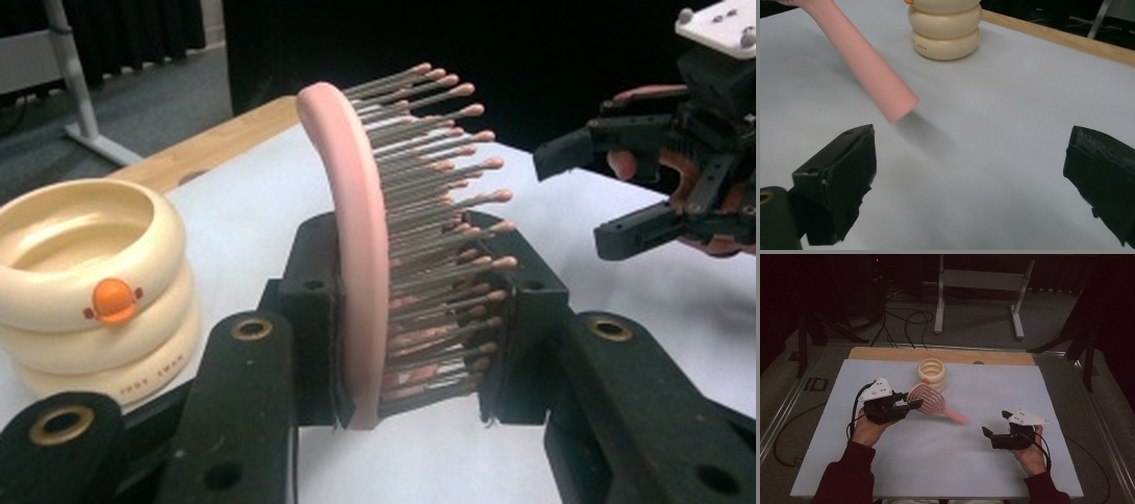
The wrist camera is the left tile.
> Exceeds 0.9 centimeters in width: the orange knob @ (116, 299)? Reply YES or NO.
YES.
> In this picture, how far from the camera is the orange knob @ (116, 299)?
22.2 centimeters.
